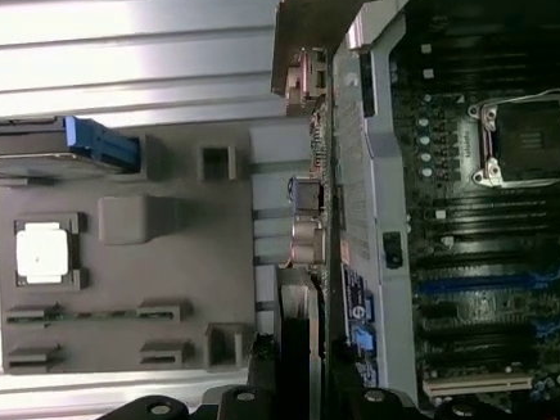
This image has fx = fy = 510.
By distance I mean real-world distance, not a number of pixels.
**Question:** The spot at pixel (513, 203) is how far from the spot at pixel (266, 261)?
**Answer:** 21.3 centimeters

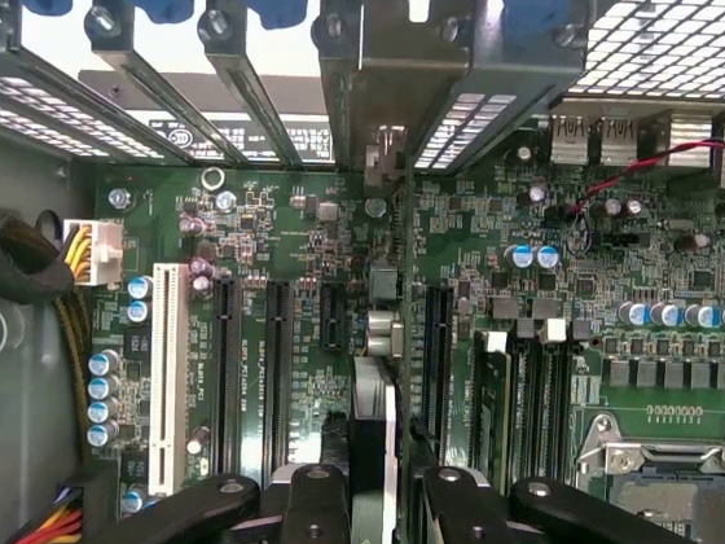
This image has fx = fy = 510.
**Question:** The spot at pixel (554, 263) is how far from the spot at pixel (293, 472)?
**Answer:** 12.9 centimeters

